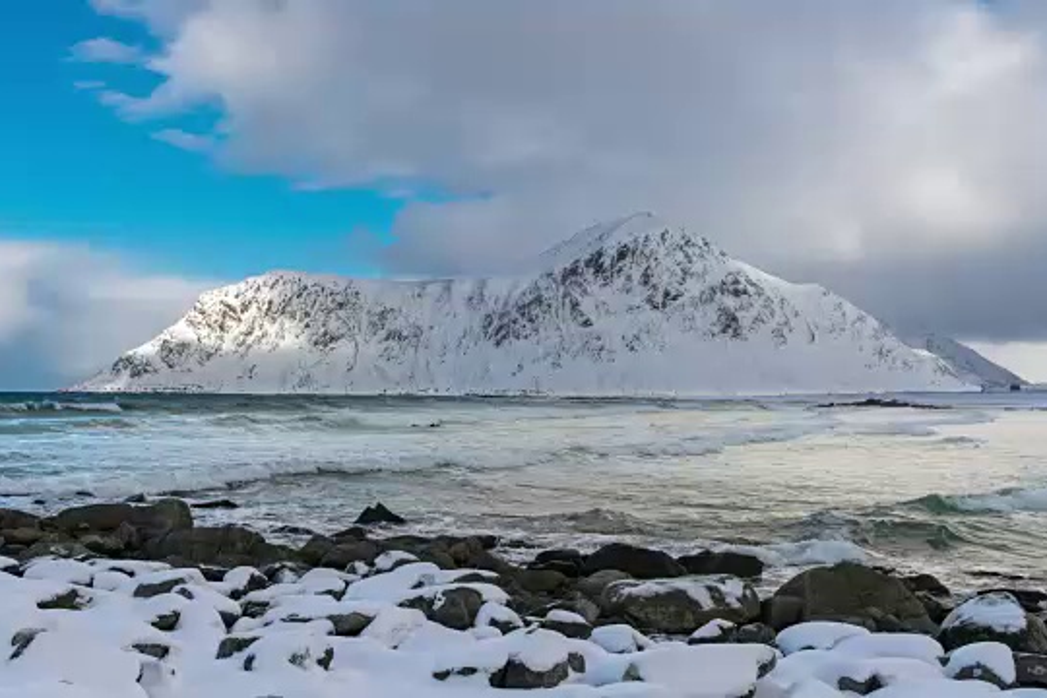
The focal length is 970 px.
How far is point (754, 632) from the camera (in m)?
7.81
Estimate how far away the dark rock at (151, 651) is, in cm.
641.0
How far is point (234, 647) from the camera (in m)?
6.54
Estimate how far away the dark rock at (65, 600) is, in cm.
755.9
